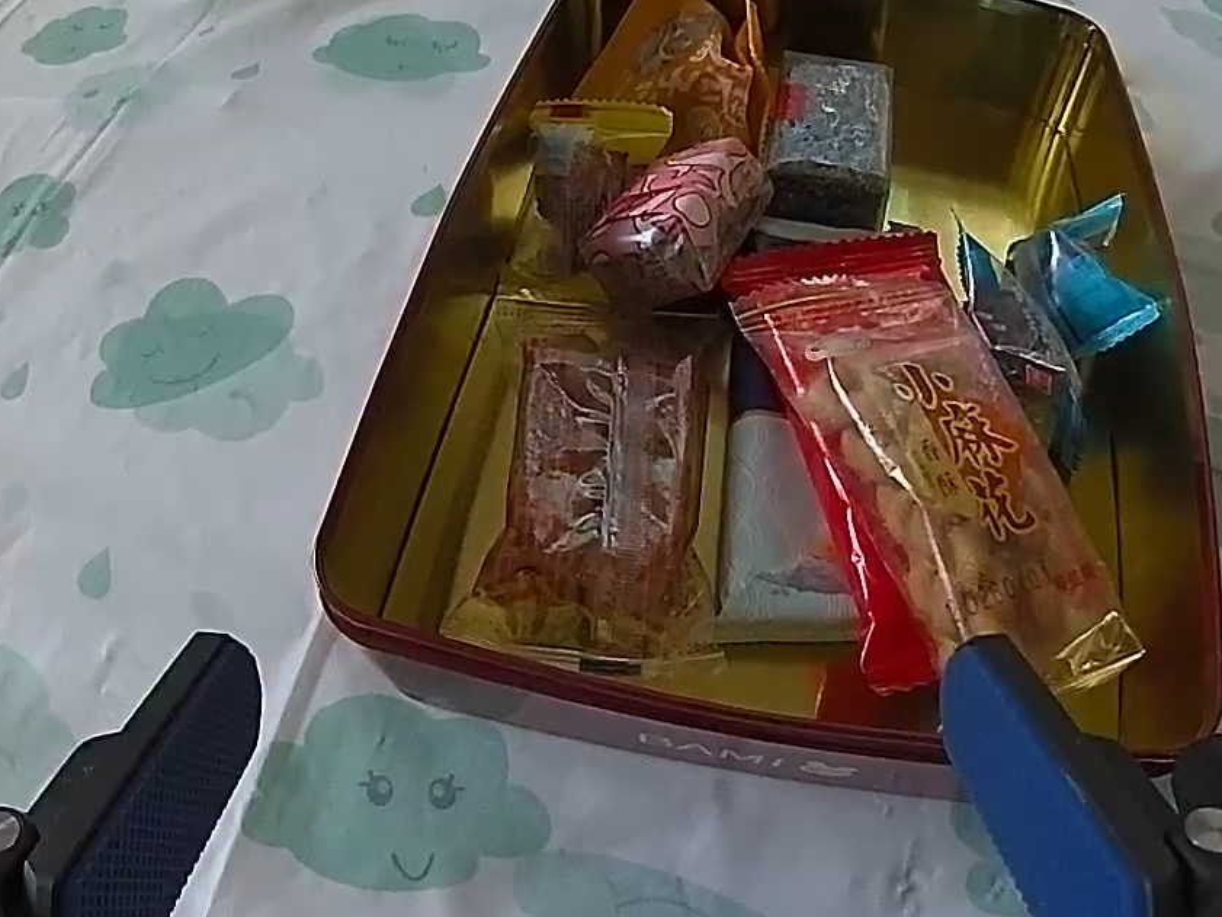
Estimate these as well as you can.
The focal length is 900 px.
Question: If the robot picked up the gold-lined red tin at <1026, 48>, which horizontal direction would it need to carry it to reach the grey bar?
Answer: Left

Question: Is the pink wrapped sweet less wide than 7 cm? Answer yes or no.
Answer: Yes

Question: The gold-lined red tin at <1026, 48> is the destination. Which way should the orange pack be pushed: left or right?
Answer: Right

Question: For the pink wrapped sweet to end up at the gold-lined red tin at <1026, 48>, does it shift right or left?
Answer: Right

